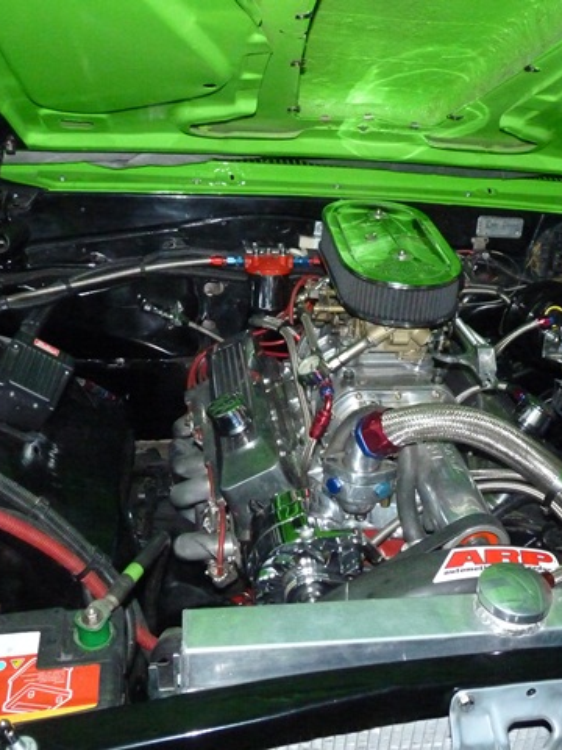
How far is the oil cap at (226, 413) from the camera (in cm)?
113.7
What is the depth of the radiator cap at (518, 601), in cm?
74.6
